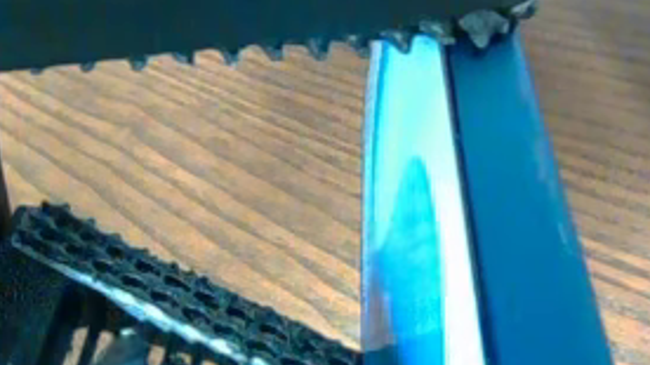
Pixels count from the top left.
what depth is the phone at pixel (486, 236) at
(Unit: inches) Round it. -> Approximately 2 inches.
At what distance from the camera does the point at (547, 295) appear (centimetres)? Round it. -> 5 centimetres from the camera.
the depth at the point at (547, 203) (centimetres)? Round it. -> Looks like 5 centimetres.
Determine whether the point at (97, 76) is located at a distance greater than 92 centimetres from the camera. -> no
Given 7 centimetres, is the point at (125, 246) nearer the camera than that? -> no
